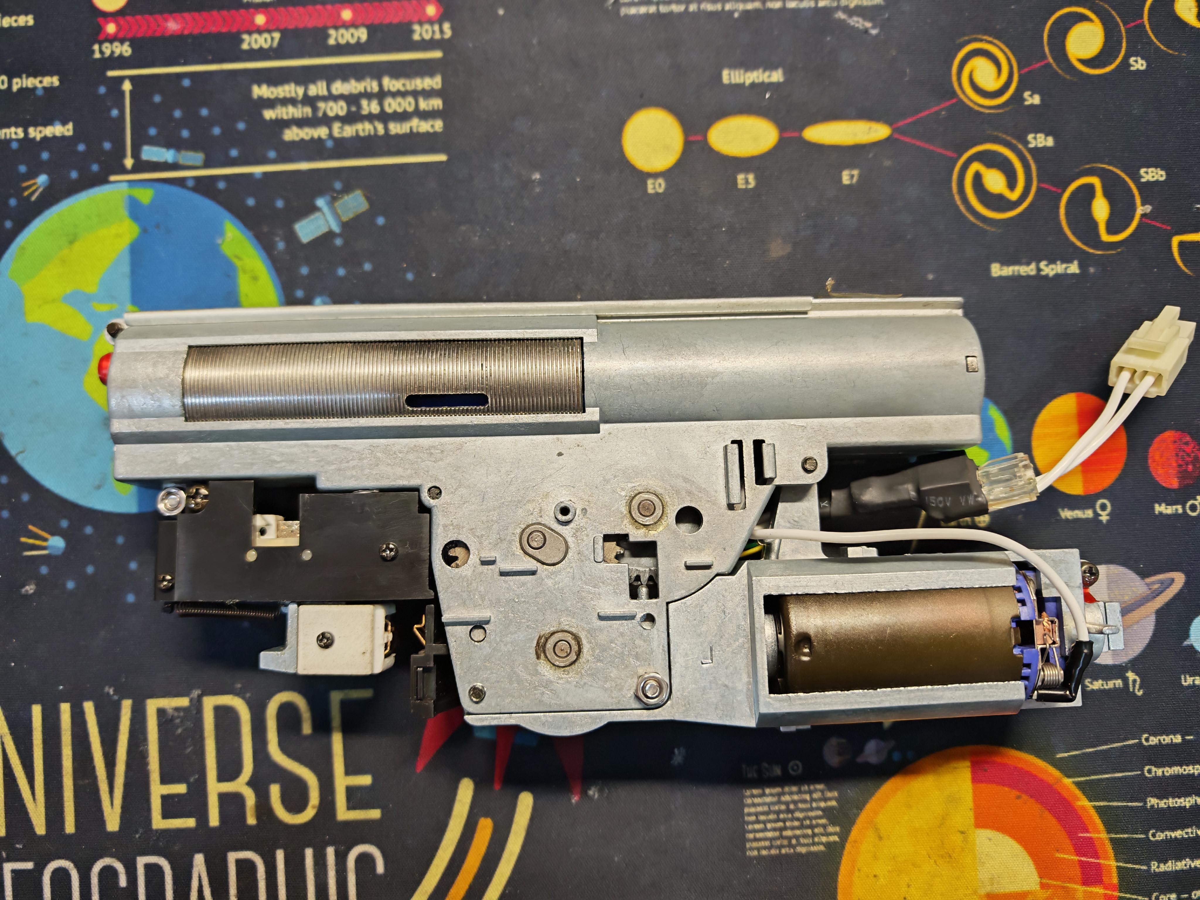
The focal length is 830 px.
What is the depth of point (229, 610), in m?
0.15
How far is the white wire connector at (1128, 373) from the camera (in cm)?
16.4
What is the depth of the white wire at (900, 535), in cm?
14.6
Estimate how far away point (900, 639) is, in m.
0.14
